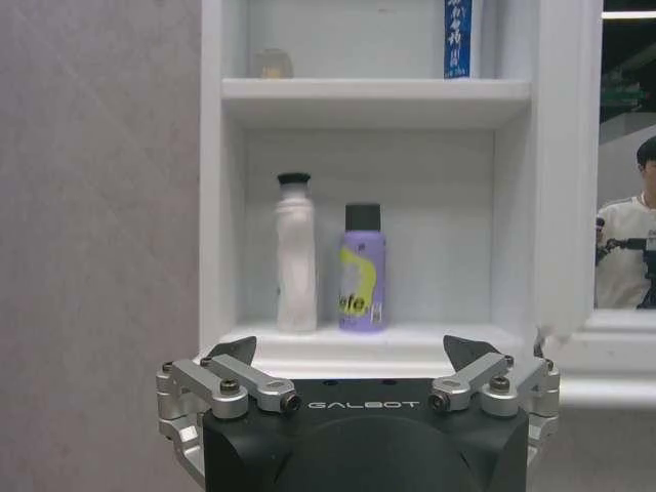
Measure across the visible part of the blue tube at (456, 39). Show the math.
True span ≈ 2.5 cm
Opposite edges: (445, 39), (470, 39)
Apparent span = 470 − 445 = 25 px
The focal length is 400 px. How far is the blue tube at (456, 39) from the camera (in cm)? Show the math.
Distance = focal length × true span / apparent span = 400 × 2.5 / 25 = 40.0 cm
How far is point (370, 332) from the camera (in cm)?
36.7
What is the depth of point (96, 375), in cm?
45.1
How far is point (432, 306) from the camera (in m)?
0.43
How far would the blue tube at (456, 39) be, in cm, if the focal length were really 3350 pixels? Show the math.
Distance = focal length × true span / apparent span = 3350 × 2.5 / 25 = 335.0 cm
